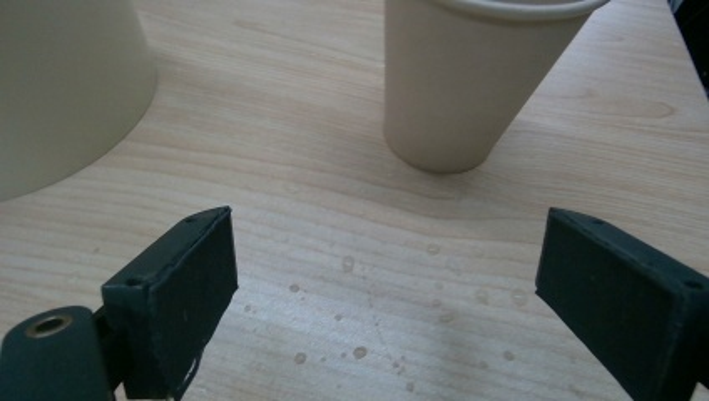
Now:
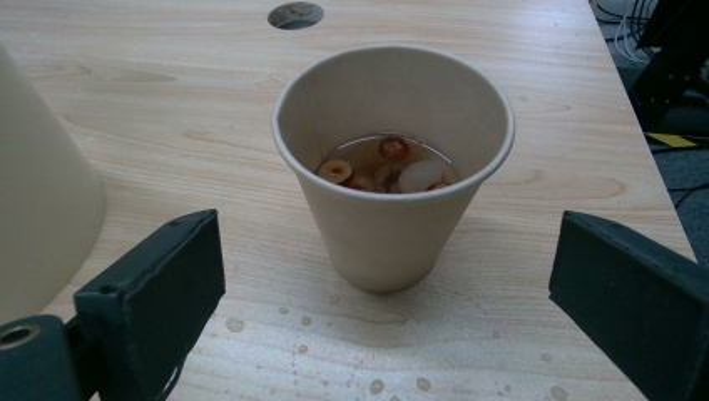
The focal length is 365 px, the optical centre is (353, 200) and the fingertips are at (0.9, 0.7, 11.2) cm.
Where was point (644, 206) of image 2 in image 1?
[692, 128]
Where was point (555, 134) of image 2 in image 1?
[608, 60]
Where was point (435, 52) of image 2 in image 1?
out of view
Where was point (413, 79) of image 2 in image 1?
out of view
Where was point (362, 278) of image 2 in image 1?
[421, 149]
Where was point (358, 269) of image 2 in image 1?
[421, 135]
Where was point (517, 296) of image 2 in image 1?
[567, 189]
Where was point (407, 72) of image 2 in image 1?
out of view
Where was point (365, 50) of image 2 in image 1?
out of view
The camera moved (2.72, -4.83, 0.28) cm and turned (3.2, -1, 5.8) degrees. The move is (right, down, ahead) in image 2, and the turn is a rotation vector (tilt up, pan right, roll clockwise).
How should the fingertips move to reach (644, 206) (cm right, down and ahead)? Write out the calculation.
Same point in image 1: (692, 128)
Lens distortion: small
Without the rotation = (692, 128) rotated by (-3.2, 1, -5.8) degrees = (692, 114)
Parallax in y = 114 - 206 = -92 px
Pixels from centre = 114 - 200 = -86 px
Depth = (focal length × move down - pixels from centre × move ahead) / parallax = (365 × (-4.83) - (-86) × 0.28) / (-92) = (-1762.95 - (-24.08)) / (-92) = -1738.87 / (-92) = 18.9 cm
Right of the camera ≈ 15.3 cm
Down from the camera ≈ 0.3 cm
Offset = (right, down, depth) - fingertips = (15.3, 0.3, 18.9) - (0.9, 0.7, 11.2) = (14.4, -0.4, 7.7) cm
Between the fingers? no
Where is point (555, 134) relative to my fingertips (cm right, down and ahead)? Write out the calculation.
Same point in image 1: (608, 60)
Lens distortion: small
Without the rotation = (608, 60) rotated by (-3.2, 1, -5.8) degrees = (598, 56)
Parallax in y = 56 - 134 = -78 px
Pixels from centre = 56 - 200 = -144 px
Depth = (focal length × move down - pixels from centre × move ahead) / parallax = (365 × (-4.83) - (-144) × 0.28) / (-78) = (-1762.95 - (-40.32)) / (-78) = -1722.63 / (-78) = 22.1 cm
Right of the camera ≈ 12.4 cm
Down from the camera ≈ -4.0 cm
Offset = (right, down, depth) - fingertips = (12.4, -4.0, 22.1) - (0.9, 0.7, 11.2) = (11.5, -4.7, 10.9) cm
Between the fingers? no
